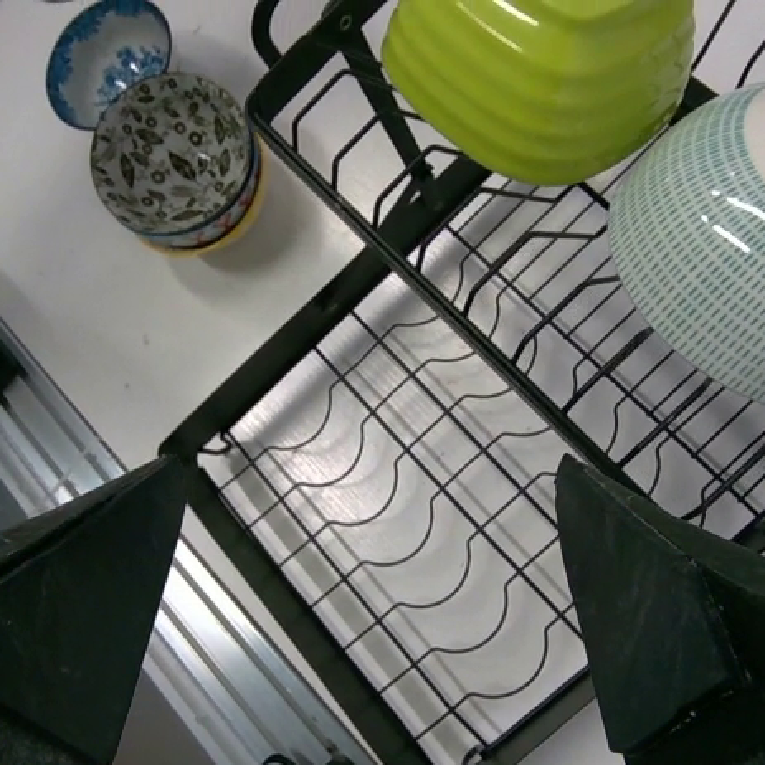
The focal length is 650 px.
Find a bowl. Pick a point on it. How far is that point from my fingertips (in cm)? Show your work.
Where the fingertips would meet: pixel (366, 473), depth ≈ 14.9 cm
Bowl: pixel (172, 149), depth ≈ 49.8 cm
Ahead = object depth - fingertip depth = 49.8 - 14.9 = 34.9 cm
Right of the fingertips ≈ -16.2 cm
Down from the fingertips ≈ -20.5 cm
Straight-line distance = √(ahead² + right² + down²) = √(34.9² + (-16.2)² + (-20.5)²) = 43.6 cm
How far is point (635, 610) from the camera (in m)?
0.10
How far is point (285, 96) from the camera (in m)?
0.25
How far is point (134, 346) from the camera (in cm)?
53.7
